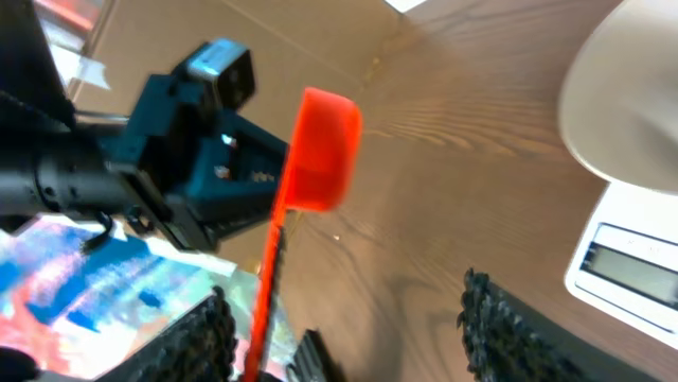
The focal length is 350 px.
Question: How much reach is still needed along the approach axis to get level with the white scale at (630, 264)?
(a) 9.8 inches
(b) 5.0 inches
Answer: (b) 5.0 inches

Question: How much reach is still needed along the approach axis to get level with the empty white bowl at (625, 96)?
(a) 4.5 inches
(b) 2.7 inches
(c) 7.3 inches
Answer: (c) 7.3 inches

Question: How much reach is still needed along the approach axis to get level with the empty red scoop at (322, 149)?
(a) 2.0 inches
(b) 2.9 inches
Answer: (b) 2.9 inches

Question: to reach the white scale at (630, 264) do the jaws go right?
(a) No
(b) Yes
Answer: (b) Yes

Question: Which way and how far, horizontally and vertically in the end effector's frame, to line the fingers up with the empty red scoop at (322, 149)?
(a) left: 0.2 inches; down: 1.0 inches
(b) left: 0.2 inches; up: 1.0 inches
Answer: (b) left: 0.2 inches; up: 1.0 inches

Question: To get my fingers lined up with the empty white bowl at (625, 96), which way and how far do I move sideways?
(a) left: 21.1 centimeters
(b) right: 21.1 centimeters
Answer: (b) right: 21.1 centimeters

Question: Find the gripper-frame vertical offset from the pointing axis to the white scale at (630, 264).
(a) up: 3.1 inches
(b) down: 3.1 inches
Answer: (b) down: 3.1 inches

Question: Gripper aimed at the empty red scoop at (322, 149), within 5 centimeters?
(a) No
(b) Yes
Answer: (b) Yes

